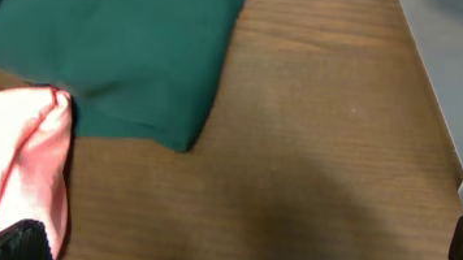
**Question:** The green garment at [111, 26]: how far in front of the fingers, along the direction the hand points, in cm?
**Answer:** approx. 15.9 centimetres

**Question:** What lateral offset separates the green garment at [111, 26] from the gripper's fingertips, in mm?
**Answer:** 72 millimetres to the left

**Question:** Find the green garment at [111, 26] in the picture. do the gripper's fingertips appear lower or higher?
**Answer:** lower

